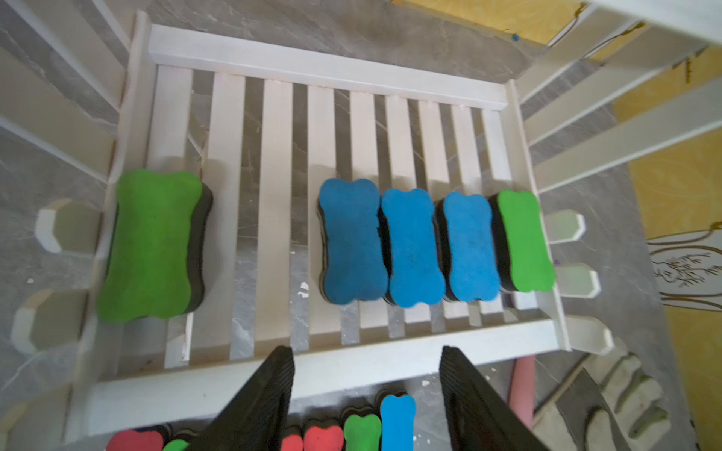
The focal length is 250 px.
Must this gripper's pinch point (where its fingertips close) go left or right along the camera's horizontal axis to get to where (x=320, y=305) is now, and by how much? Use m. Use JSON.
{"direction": "left", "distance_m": 0.026}

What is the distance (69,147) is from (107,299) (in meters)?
0.065

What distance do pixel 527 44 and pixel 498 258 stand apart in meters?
0.522

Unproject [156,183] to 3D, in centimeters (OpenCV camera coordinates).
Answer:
(-10.8, -1.7, 13.1)

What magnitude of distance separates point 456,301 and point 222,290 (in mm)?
146

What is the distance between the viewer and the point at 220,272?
14.5 cm

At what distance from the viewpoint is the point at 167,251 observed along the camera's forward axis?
0.409 ft

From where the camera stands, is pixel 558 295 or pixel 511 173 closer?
pixel 558 295

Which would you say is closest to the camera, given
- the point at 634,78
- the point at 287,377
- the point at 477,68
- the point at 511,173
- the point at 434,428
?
the point at 287,377

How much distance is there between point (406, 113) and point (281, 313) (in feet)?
0.562

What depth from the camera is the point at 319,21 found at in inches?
14.52

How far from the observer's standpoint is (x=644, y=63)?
14.5cm

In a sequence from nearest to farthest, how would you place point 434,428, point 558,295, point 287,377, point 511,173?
point 287,377
point 558,295
point 511,173
point 434,428

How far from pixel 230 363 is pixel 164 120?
0.143 metres

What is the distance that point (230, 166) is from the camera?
0.529 feet

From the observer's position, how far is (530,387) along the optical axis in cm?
30.8

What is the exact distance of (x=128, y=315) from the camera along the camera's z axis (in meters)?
0.115

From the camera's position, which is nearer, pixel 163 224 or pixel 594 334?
pixel 163 224

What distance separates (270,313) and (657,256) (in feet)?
2.376

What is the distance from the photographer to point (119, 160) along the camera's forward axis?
131 millimetres

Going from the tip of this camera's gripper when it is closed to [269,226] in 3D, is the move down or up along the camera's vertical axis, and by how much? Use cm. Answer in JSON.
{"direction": "up", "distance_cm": 4.6}

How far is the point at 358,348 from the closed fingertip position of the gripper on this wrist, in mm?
59

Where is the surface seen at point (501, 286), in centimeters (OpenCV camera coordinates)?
(10.2, 4.7, 18.5)

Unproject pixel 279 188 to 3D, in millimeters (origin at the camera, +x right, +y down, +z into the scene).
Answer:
(-55, -19, 167)

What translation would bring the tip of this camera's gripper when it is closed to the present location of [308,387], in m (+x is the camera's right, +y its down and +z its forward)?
(-0.030, 0.036, 0.042)

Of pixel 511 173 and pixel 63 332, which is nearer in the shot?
pixel 63 332

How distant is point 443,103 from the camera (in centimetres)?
22.8
